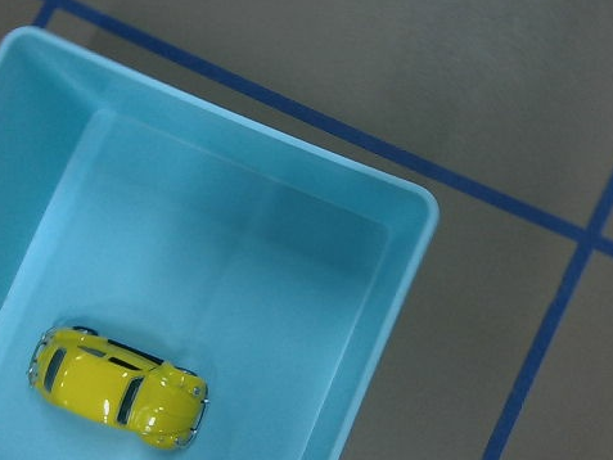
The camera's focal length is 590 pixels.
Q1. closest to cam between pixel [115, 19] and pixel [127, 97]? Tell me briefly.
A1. pixel [127, 97]

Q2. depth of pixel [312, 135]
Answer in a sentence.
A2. The depth is 40.4 cm.

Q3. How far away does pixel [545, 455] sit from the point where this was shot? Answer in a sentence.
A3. That's 37.9 cm.

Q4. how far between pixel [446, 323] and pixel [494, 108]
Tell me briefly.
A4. Approximately 14.7 cm.

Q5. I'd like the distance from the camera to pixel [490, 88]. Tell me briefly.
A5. About 40.3 cm.

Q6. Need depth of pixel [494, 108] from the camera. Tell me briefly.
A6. Maybe 40.2 cm.

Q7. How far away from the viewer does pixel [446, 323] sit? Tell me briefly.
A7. About 38.8 cm from the camera.

